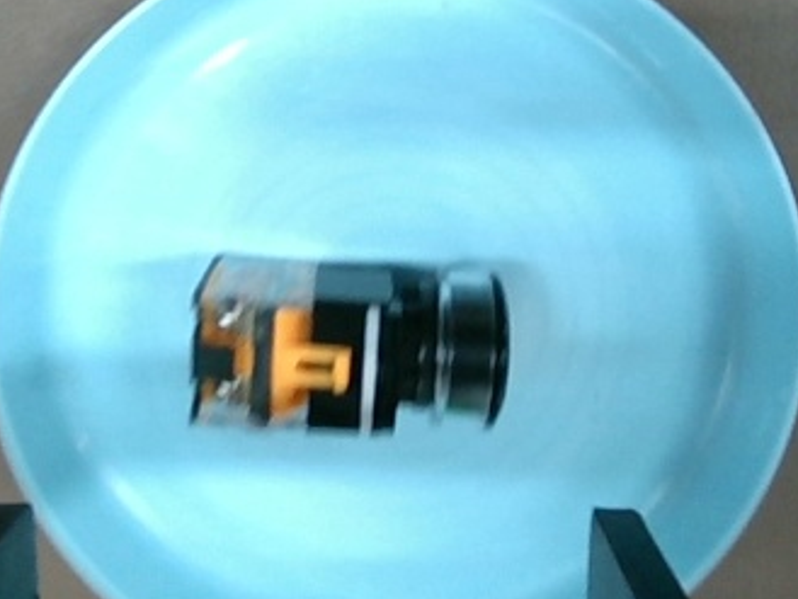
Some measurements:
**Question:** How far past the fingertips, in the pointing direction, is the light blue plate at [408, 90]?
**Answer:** 0.056 meters

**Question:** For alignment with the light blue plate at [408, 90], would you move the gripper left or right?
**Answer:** right

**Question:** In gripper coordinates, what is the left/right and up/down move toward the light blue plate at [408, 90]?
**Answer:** right by 0.019 meters; up by 0.083 meters

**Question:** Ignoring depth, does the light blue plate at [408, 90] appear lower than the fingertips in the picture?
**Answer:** no

